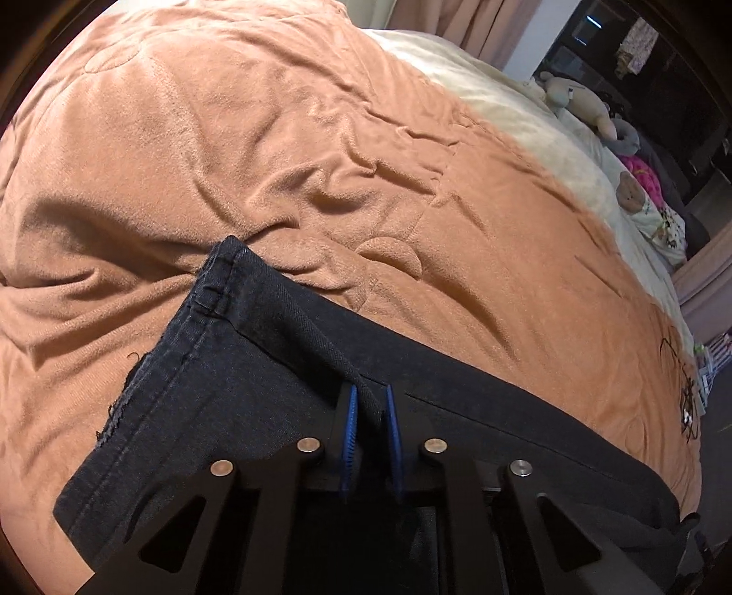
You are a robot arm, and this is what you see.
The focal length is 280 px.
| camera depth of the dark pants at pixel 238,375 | 134 mm |
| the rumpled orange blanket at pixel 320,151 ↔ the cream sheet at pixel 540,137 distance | 497 mm |
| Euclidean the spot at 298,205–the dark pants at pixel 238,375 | 121 mm |
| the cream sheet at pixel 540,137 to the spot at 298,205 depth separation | 220 mm |
